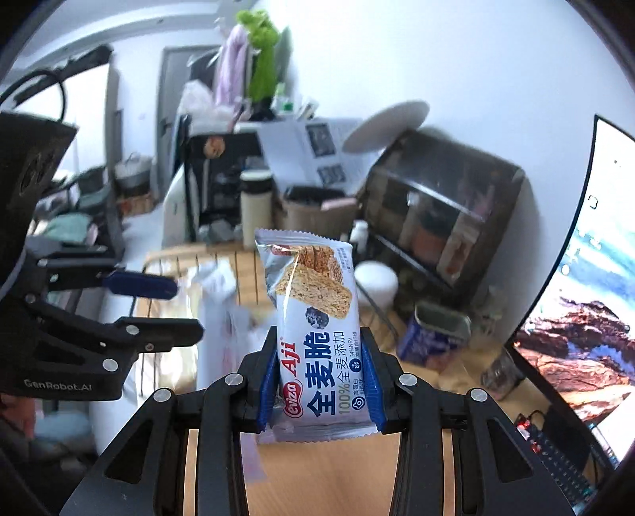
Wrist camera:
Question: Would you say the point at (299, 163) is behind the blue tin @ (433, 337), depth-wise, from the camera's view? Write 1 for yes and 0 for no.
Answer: 1

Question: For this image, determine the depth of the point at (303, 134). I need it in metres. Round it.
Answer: Approx. 0.51 m.

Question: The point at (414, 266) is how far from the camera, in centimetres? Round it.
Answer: Approx. 38 cm.

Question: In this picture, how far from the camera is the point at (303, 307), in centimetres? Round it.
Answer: Approx. 11 cm.

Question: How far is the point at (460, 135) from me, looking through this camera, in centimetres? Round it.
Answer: Approx. 38 cm.

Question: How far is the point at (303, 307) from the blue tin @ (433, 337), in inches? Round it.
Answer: Approx. 11 in.

